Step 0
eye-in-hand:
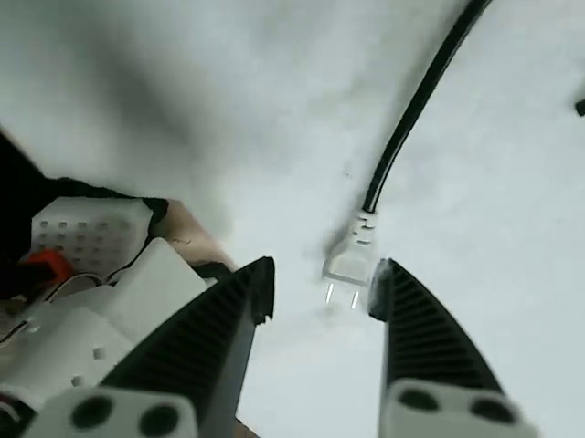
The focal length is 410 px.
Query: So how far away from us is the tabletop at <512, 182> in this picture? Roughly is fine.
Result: approx. 16 cm
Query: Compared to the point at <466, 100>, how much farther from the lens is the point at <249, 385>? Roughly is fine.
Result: approx. 11 cm
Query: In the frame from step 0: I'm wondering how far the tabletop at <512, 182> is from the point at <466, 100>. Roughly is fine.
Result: approx. 4 cm
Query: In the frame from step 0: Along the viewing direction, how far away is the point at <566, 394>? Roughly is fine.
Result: approx. 21 cm
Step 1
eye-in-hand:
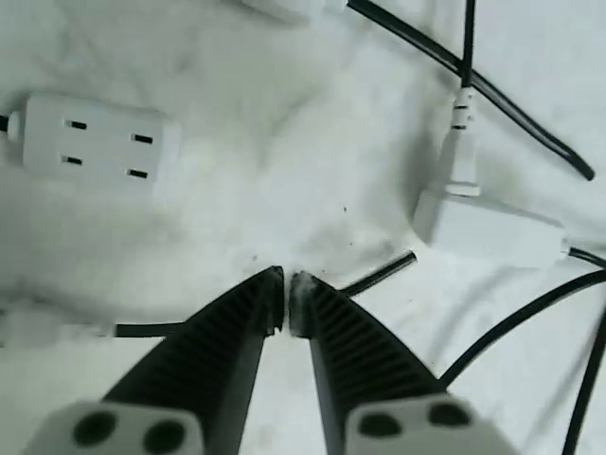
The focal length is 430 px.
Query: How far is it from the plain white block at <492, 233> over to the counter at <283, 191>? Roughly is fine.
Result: approx. 8 cm
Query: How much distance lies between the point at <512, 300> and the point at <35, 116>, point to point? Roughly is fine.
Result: approx. 22 cm
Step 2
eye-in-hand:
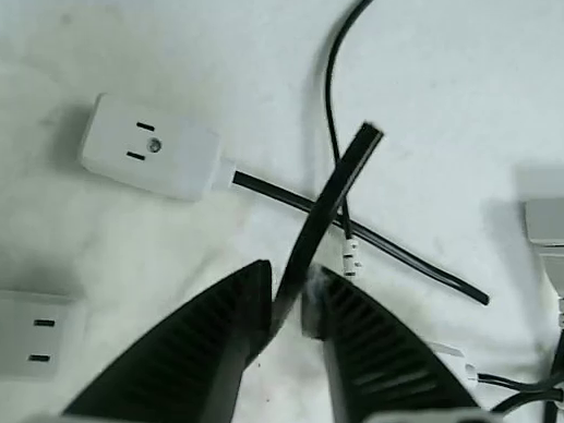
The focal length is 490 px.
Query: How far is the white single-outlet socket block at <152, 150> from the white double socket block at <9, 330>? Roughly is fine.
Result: approx. 8 cm
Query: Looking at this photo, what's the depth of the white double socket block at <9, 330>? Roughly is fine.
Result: approx. 18 cm
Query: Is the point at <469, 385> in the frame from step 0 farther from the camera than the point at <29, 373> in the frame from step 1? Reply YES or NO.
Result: NO
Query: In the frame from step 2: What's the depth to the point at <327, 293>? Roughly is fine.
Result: approx. 12 cm
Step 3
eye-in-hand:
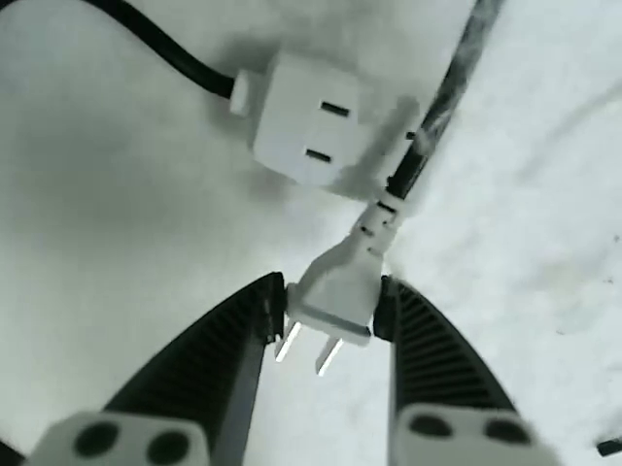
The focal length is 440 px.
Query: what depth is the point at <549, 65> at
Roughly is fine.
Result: approx. 13 cm
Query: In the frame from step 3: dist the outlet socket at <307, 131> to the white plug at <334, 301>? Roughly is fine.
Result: approx. 5 cm
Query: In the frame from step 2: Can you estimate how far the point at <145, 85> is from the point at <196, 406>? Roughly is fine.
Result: approx. 17 cm
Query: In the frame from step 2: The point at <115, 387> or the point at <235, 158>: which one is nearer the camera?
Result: the point at <115, 387>
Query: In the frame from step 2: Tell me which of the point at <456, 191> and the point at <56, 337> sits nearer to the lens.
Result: the point at <56, 337>
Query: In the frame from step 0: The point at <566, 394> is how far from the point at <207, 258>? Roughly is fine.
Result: approx. 20 cm
